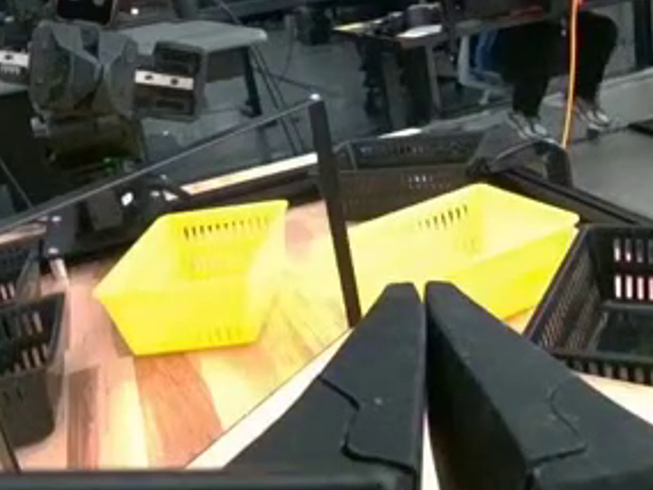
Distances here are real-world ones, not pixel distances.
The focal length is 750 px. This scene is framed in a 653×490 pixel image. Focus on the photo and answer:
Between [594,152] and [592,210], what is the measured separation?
3281 mm

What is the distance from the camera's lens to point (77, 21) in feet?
1.816

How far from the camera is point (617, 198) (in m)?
3.107

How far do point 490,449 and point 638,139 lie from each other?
4029 millimetres

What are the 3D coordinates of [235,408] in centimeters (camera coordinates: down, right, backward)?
(9.9, -5.5, -46.9)

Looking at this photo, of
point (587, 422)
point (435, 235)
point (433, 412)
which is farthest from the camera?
point (435, 235)

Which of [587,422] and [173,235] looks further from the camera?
[173,235]

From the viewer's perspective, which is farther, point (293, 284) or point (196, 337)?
point (293, 284)

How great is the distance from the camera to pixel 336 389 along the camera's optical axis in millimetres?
72

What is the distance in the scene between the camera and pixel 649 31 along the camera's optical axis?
4.767 meters

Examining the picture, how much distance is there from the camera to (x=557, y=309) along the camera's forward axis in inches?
16.47

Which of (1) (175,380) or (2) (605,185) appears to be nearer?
(1) (175,380)

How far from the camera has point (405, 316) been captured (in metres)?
0.091

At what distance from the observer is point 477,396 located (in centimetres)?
7.5

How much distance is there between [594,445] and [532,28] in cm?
310.7

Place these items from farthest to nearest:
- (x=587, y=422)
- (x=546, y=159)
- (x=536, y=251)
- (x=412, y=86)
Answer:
(x=412, y=86), (x=546, y=159), (x=536, y=251), (x=587, y=422)

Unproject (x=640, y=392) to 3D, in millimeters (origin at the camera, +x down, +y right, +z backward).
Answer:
(67, 145, -344)

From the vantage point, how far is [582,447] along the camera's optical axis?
0.061 m

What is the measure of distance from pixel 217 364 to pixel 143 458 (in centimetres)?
9.5

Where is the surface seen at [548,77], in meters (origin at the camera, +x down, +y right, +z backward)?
(-0.721, 0.956, -3.136)

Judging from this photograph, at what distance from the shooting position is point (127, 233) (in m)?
0.755

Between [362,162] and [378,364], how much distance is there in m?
0.802

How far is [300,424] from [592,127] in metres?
4.019
